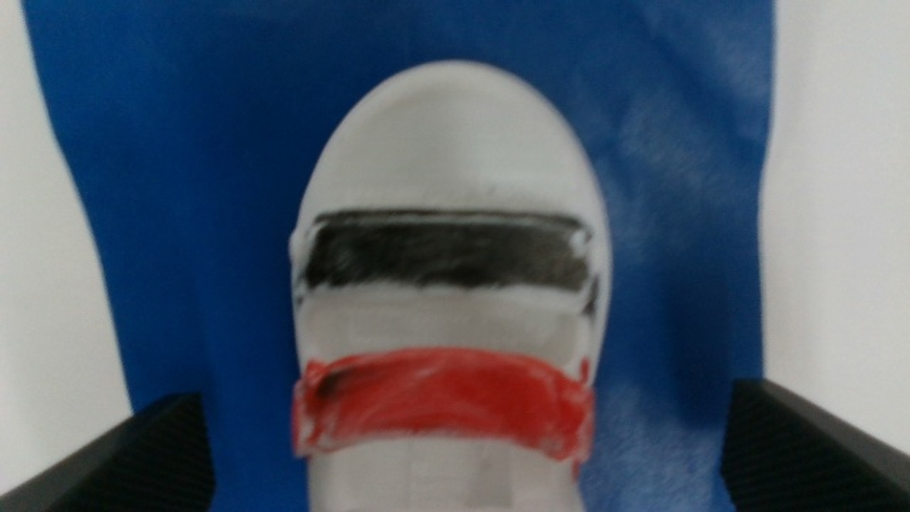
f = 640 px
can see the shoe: Yep.
